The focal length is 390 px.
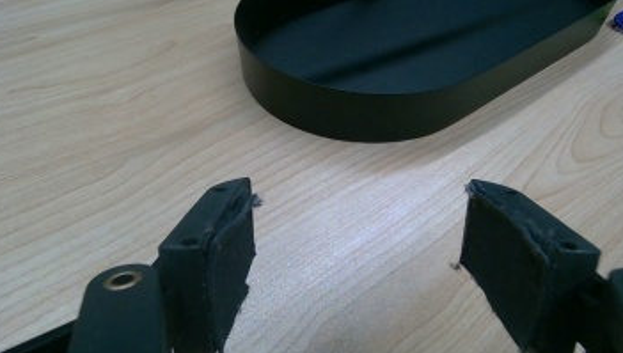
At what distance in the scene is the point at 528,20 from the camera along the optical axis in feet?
0.93

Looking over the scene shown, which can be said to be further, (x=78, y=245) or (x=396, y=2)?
(x=396, y=2)

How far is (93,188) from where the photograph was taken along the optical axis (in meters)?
0.18

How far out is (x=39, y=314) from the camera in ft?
0.46

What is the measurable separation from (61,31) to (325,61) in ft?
0.62

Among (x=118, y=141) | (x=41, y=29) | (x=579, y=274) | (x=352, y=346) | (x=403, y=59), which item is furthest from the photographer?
(x=41, y=29)

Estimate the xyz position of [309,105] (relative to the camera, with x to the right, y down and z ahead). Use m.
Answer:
(-0.001, -0.035, 0.192)

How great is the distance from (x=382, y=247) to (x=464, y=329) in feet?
0.14

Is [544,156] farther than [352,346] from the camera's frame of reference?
Yes

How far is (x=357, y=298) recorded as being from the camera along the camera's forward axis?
144mm

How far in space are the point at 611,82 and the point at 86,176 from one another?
0.31 meters

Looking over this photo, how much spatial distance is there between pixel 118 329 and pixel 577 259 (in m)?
0.08

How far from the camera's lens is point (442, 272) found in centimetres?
15.1

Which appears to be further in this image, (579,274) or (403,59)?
(403,59)

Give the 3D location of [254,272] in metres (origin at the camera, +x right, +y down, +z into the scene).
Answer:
(-0.022, 0.038, 0.151)

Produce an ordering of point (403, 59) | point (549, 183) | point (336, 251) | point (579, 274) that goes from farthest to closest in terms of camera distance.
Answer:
point (403, 59)
point (549, 183)
point (336, 251)
point (579, 274)

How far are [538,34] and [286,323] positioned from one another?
0.27m

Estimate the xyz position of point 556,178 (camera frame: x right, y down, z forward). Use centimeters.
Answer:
(11.9, 0.1, 18.3)

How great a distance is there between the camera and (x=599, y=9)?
0.24 metres

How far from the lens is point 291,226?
0.17m

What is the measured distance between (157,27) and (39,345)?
0.27 meters

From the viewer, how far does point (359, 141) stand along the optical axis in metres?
0.20

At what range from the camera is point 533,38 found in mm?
268
